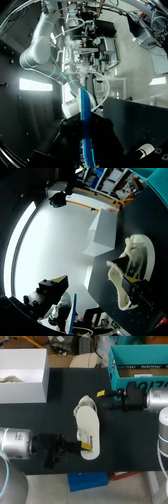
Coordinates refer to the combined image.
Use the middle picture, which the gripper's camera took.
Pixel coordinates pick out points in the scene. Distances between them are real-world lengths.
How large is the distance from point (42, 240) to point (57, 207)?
82.4 centimetres

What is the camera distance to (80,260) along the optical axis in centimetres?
160.6

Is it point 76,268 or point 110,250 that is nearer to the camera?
point 110,250

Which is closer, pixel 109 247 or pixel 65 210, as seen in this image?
pixel 109 247

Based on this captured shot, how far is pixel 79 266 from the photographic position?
1.582 m

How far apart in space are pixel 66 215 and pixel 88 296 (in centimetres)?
204.0

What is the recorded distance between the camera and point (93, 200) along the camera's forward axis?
1.768 meters

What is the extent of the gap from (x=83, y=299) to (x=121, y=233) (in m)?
1.618

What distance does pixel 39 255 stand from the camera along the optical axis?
1.474 metres

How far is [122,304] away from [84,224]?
5.871 ft

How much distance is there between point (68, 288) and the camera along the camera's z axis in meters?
1.456

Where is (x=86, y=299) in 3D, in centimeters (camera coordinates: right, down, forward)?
(1.1, 109.8, 145.8)

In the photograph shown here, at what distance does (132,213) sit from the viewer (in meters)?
0.303

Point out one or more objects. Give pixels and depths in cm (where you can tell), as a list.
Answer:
- white box (103,234): 43.2 cm
- insole (73,311)
- shoe (130,262): 15.7 cm

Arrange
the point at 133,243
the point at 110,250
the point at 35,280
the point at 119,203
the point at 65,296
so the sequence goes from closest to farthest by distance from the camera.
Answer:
the point at 133,243, the point at 65,296, the point at 110,250, the point at 35,280, the point at 119,203

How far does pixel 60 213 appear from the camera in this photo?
1709mm

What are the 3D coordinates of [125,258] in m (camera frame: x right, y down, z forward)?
(0.110, 0.017, 0.178)

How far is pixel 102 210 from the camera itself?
0.470 meters
